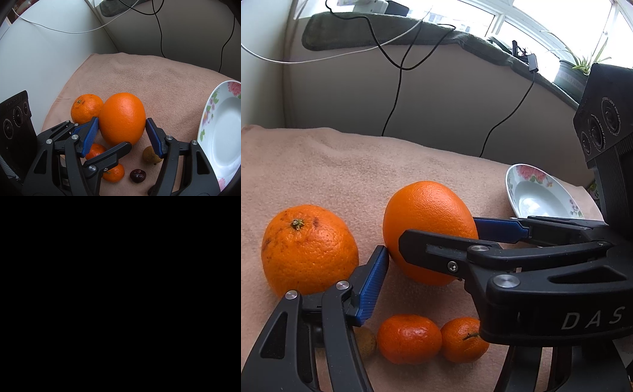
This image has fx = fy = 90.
Prompt: Let me know the depth of the large smooth orange near <123, 117>.
A) 4in
B) 2in
Response: A) 4in

Prompt: What's the range from the camera to the pink towel near <150, 78>?
A) 14in
B) 3in
C) 7in
Response: C) 7in

Prompt: distance from camera to the brown longan near <150, 155>?
A) 4in
B) 1in
C) 2in
Response: A) 4in

Prompt: The pink towel near <150, 78> to the large smooth orange near <123, 117>, how far?
A) 5in
B) 7in
Response: A) 5in

